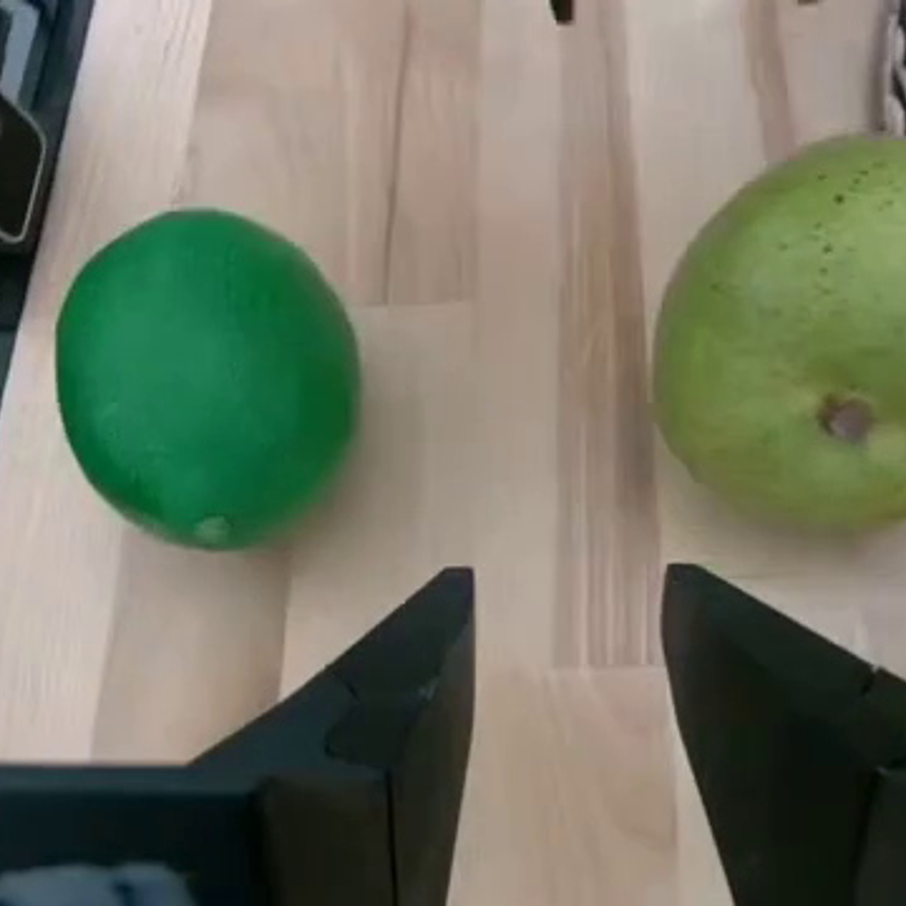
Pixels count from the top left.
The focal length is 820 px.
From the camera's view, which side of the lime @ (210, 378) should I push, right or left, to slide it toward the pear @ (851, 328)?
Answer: Left.
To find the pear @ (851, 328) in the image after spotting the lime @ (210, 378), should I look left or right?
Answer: Right.
